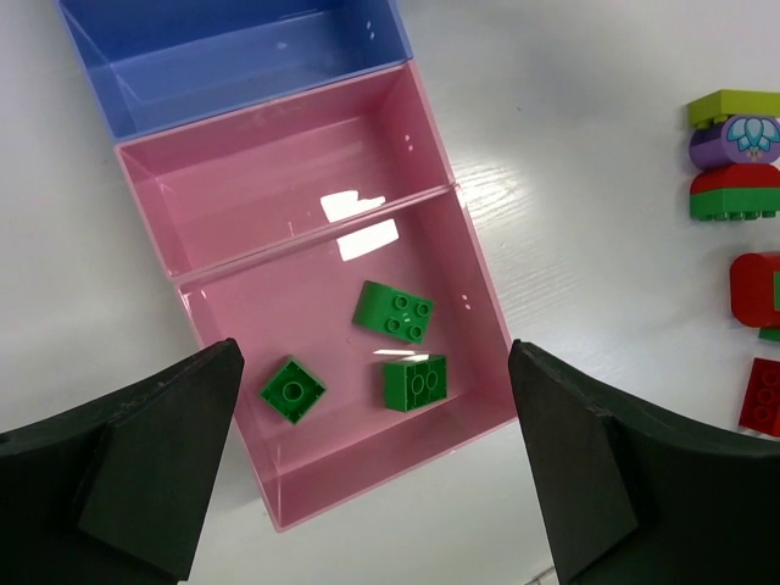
(1) In terms of depth, which comes first from the camera: the green brick @ (x=391, y=311) or the green studded block @ (x=722, y=204)?
Solution: the green brick
